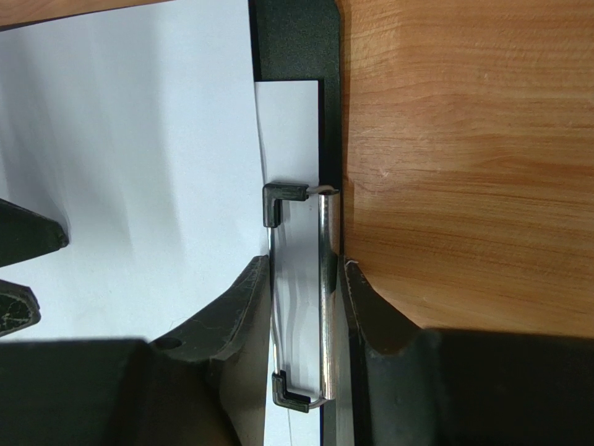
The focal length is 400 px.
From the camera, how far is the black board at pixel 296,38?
136mm

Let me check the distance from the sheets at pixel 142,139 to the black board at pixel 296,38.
92mm

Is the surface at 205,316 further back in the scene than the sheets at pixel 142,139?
no

